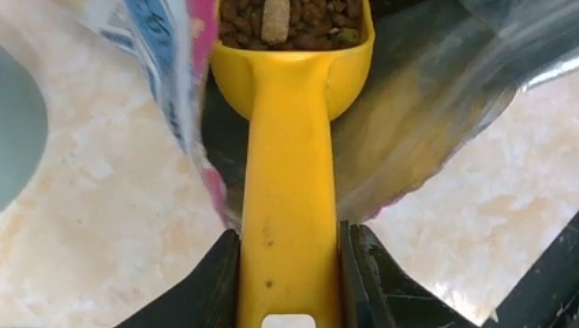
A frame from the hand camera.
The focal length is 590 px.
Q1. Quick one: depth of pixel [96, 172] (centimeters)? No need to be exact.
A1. 39 cm.

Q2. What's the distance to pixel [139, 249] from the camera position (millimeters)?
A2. 373 mm.

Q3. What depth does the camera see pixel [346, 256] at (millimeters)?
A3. 125 mm.

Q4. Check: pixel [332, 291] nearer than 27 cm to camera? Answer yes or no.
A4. Yes.

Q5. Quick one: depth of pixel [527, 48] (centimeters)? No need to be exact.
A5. 17 cm.

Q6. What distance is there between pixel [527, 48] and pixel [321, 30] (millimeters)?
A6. 72 mm.

